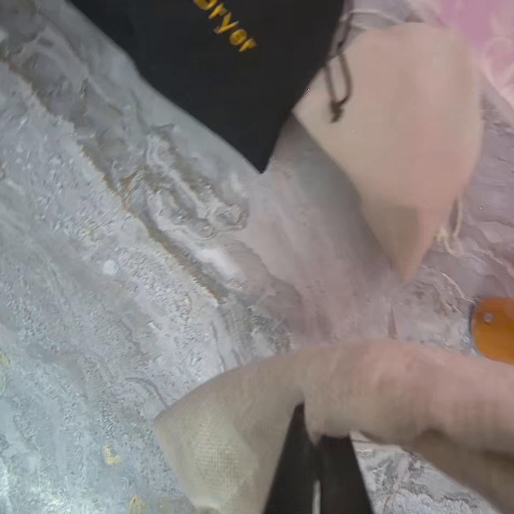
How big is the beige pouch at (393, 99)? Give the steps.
Actual size: about 16.5 cm
Opposite edges: (354, 39), (457, 197)
Size in pixels = sqrt((457 - 354)^2 + (197 - 39)^2) = 189 px
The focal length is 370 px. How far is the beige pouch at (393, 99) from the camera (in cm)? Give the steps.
Depth = focal length * actual size / size in pixels = 370 * 16.5 / 189 = 32.3 cm
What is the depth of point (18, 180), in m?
0.26
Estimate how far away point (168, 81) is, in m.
0.26
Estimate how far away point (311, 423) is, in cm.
8.4
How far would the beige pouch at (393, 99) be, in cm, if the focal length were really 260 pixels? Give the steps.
Depth = focal length * actual size / size in pixels = 260 * 16.5 / 189 = 22.7 cm
